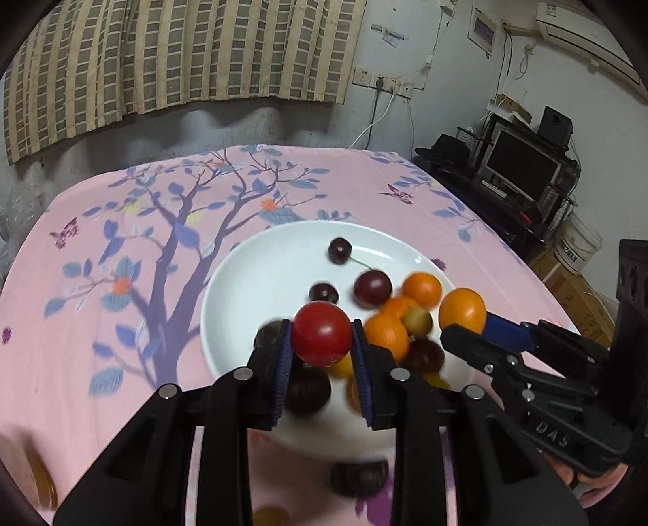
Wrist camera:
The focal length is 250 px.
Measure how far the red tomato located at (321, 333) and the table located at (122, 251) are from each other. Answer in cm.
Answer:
About 28.9 cm.
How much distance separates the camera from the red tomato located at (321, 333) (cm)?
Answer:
Somewhere near 10.3 cm.
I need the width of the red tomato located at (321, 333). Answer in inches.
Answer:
1.0 in, roughly.
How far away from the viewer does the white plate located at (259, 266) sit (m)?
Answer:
About 0.252 m.
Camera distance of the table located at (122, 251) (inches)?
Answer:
9.4 in or so.
